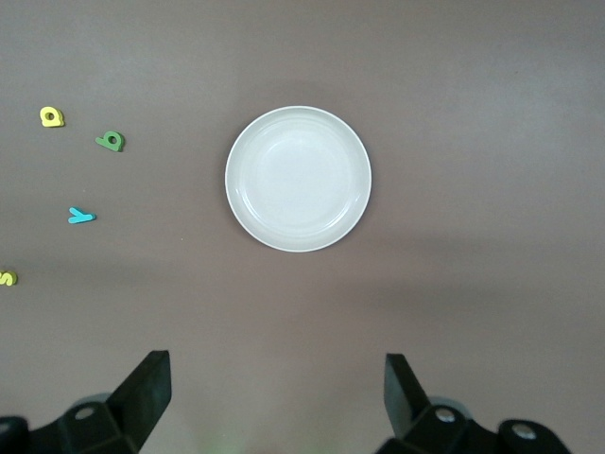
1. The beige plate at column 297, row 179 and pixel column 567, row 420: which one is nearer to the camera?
the beige plate at column 297, row 179
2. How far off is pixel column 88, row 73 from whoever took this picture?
480mm
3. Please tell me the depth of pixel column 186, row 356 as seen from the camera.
581mm
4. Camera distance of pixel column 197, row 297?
558mm
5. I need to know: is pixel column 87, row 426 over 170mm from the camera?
nope
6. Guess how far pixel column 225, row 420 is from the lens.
611mm
